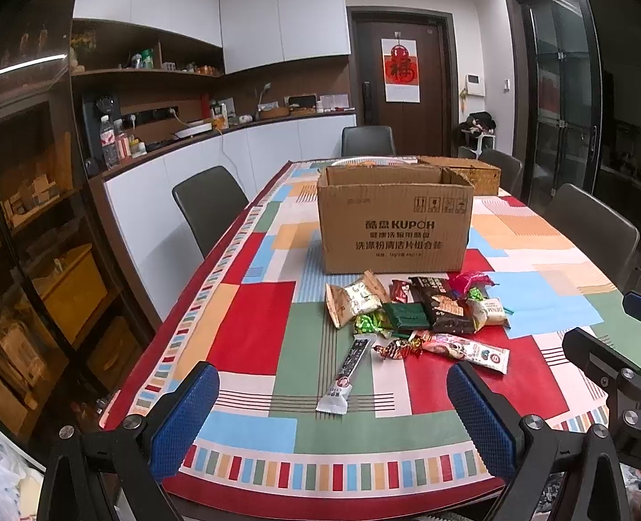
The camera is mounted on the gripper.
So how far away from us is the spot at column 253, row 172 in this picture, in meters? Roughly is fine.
2.24 m

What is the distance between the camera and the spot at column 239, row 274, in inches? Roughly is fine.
19 in

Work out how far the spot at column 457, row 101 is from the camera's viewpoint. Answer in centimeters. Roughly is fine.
203 cm

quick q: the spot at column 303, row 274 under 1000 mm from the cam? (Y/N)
Y

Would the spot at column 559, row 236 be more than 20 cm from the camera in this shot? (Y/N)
Y

